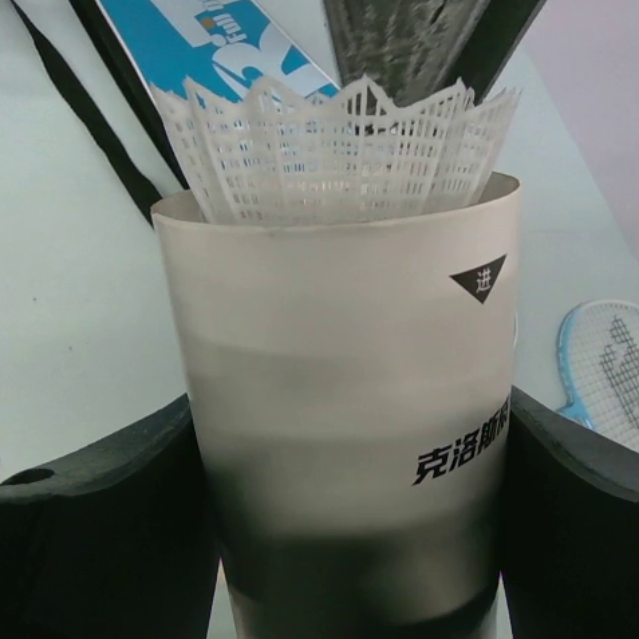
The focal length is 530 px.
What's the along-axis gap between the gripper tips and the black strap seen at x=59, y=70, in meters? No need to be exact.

0.32

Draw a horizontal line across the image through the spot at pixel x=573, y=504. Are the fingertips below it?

Nope.

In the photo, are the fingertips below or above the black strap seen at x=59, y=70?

Below.

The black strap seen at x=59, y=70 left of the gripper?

Yep.

